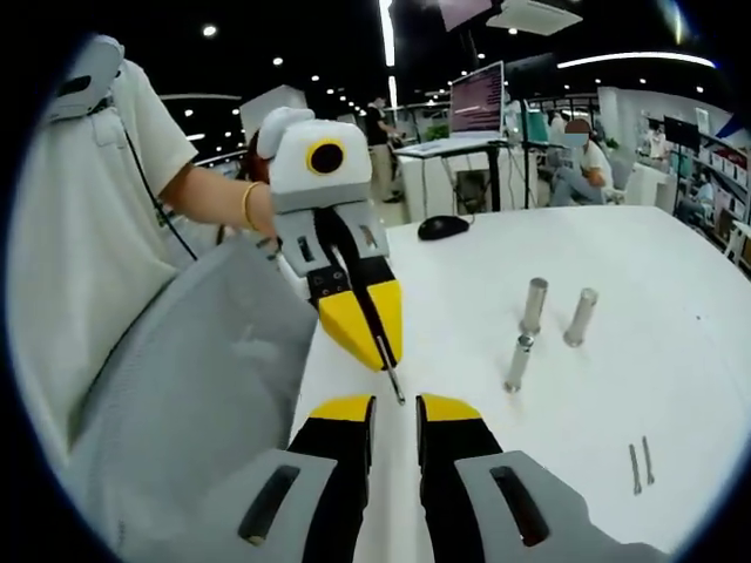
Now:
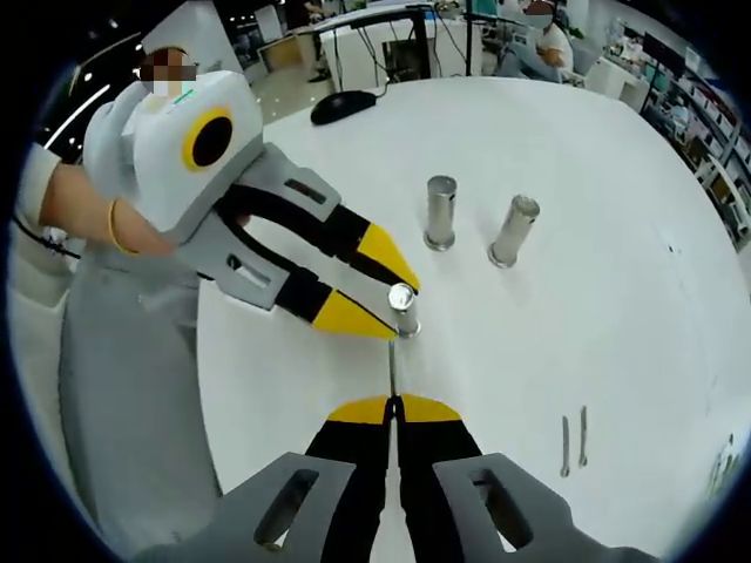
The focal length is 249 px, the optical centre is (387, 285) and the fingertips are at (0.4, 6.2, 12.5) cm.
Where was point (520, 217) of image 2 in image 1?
[585, 304]
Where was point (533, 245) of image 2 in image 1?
[593, 331]
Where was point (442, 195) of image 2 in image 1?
[540, 289]
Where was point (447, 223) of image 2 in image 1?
[537, 315]
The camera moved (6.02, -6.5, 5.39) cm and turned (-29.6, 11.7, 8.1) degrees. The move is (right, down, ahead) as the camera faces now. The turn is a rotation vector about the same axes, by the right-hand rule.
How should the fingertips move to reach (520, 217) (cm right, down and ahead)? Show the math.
In image 1: (585, 304)
Lens distortion: too large to triangulate
Depth by eye ~ 13.7 cm
Right of the camera ~ 8.4 cm
Down from the camera ~ -4.3 cm
From the fingertips = (right, down, depth) - fingertips = (8.4, -4.3, 13.7) - (0.4, 6.2, 12.5) = (8.0, -10.5, 1.2) cm
Between the fingers? no
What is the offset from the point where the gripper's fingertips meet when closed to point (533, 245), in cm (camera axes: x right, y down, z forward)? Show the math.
In image 1: (593, 331)
Lens distortion: too large to triangulate
Depth by eye ~ 19.3 cm
Right of the camera ~ 13.0 cm
Down from the camera ~ -3.5 cm
From the fingertips = (right, down, depth) - fingertips = (13.0, -3.5, 19.3) - (0.4, 6.2, 12.5) = (12.6, -9.7, 6.8) cm
Between the fingers? no
